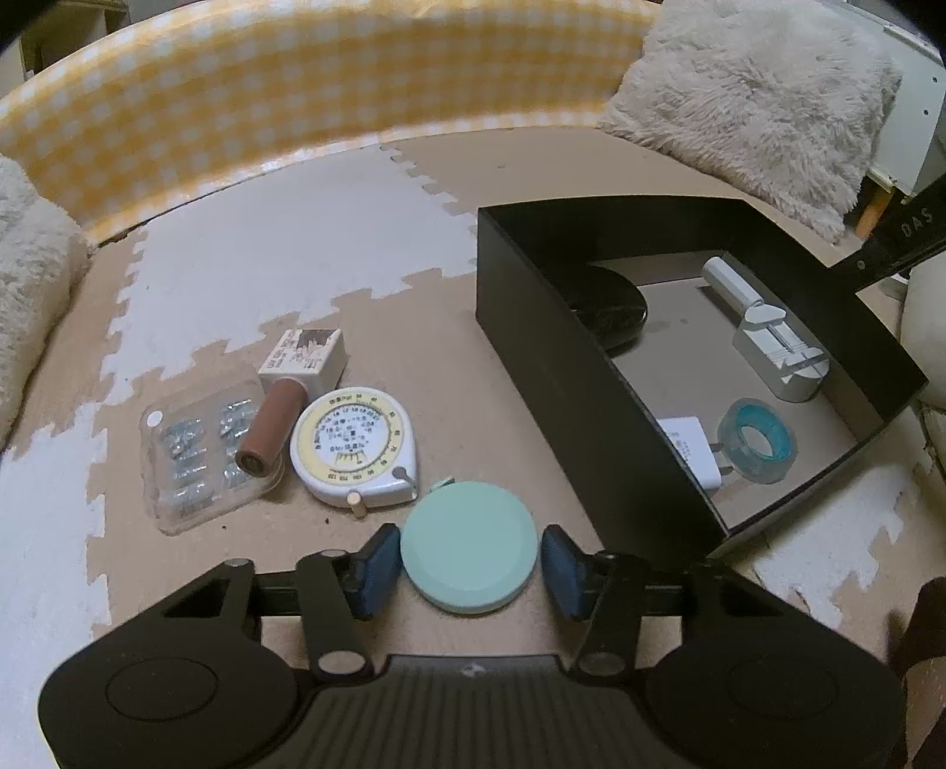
[request] If the blue tape roll stays put, which way does the white round tape measure go to reach it, right or left?
[reply] right
[request] Is the mint green round disc down or up from the small white box at (308, 354) as it appears in the image?
[reply] down
[request] Determine whether the brown tube must move left or right to become horizontally centred in the image.
[reply] right
